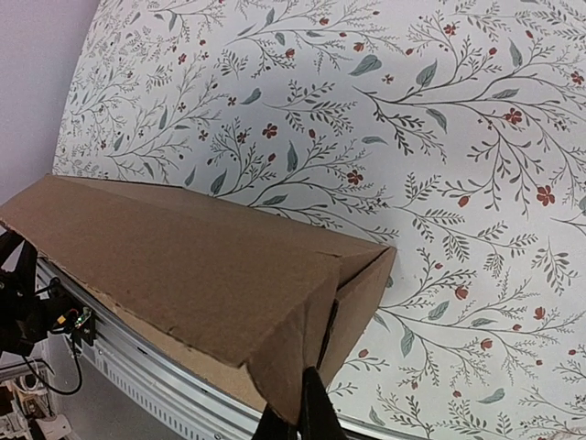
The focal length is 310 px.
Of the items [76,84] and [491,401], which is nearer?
[491,401]

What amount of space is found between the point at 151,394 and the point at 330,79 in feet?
1.647

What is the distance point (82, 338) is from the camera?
0.473m

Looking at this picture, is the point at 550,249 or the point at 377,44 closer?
the point at 550,249

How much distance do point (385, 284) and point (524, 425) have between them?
21.8 cm

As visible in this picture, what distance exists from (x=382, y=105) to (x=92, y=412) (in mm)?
780

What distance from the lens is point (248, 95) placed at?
33.5 cm

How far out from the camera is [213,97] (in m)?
0.356

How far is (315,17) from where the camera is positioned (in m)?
0.303

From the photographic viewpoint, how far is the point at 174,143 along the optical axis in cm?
38.1

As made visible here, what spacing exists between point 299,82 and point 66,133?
54.3 cm

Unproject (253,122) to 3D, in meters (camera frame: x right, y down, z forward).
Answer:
(-0.045, -0.105, 0.331)

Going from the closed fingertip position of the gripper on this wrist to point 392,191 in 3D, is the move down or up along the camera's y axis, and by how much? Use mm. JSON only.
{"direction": "up", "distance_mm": 77}

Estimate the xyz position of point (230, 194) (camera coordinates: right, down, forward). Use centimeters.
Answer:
(-7.1, -2.6, 34.3)

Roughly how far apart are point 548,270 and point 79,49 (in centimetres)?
95.7

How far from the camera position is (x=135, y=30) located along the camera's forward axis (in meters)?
0.443

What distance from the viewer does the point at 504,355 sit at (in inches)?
8.73

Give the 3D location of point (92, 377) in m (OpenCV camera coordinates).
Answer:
(-0.407, 0.319, 0.481)

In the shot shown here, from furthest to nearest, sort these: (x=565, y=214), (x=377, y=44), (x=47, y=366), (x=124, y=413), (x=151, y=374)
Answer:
(x=47, y=366) > (x=124, y=413) > (x=151, y=374) > (x=377, y=44) > (x=565, y=214)

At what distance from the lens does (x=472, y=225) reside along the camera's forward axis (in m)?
0.240

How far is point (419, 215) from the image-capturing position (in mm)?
260

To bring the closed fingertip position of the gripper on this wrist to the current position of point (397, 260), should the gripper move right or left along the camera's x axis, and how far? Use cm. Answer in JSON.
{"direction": "right", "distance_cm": 9.1}

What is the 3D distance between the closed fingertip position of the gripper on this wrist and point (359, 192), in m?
0.213

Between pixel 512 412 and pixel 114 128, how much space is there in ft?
2.141

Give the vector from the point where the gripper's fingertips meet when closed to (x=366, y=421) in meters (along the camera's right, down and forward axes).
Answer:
(0.074, 0.157, 0.178)

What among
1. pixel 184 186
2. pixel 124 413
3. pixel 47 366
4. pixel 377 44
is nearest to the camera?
pixel 377 44

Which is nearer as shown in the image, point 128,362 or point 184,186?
point 184,186
